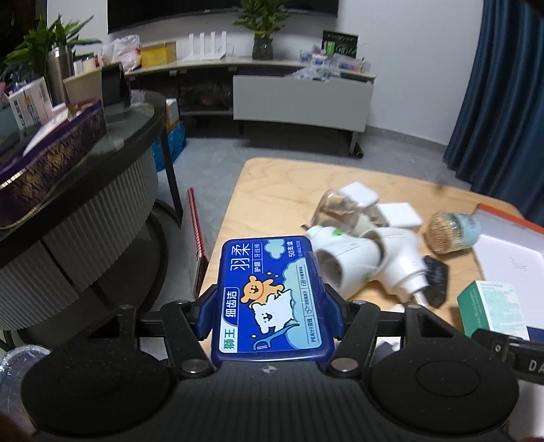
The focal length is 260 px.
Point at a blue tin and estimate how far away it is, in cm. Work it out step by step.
Location: (271, 301)
Opposite edges: (215, 301), (325, 301)
Size in the image = 325 - 215 = 110 px
Actual size: about 5.8 cm
Distance from the camera = focal length * actual size / size in the image = 260 * 5.8 / 110 = 13.7 cm
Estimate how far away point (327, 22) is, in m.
1.030
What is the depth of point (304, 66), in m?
0.955
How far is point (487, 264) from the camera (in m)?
0.244
